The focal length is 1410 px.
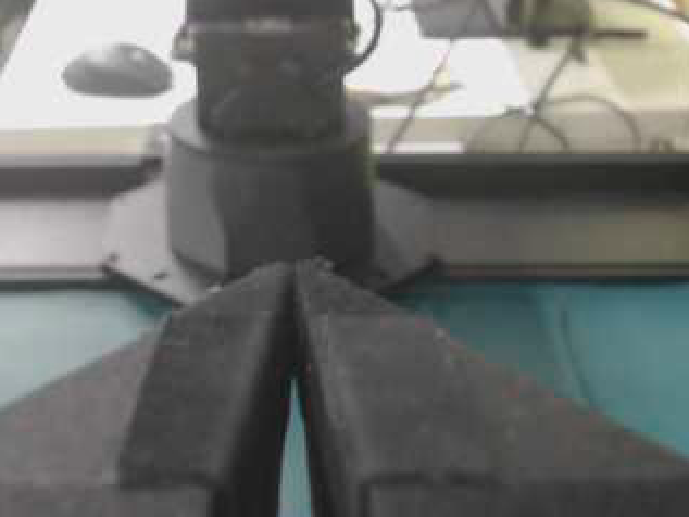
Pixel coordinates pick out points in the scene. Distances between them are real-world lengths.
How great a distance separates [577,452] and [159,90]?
111.0 centimetres

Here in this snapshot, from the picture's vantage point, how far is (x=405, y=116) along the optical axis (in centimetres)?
107.8

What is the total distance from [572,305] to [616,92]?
1.219ft

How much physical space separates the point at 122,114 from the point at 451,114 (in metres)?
0.272

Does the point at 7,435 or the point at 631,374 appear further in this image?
the point at 631,374

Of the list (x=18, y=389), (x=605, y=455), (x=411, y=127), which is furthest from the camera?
(x=411, y=127)

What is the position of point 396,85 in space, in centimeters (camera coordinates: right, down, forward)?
(4.1, -13.7, 112.6)

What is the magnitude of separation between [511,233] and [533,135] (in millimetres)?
217

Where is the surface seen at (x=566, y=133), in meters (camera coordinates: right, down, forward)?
(0.166, -0.094, 1.071)

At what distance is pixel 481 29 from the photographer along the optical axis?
4.093 feet

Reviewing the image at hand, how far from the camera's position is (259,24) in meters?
0.738

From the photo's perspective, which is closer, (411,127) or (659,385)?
(659,385)

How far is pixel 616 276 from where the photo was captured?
2.722ft

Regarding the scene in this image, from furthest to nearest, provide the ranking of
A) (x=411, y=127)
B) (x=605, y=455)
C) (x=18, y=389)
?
(x=411, y=127) → (x=18, y=389) → (x=605, y=455)

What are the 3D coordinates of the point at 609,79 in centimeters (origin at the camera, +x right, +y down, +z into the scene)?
(21.2, -14.4, 114.9)

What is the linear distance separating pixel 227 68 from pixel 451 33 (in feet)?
1.687

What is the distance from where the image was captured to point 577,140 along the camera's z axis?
106.9 centimetres

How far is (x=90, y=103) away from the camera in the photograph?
1.174 meters

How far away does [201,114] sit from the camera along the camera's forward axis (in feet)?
2.533

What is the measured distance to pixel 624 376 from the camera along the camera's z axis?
28.91 inches

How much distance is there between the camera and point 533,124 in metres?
1.081
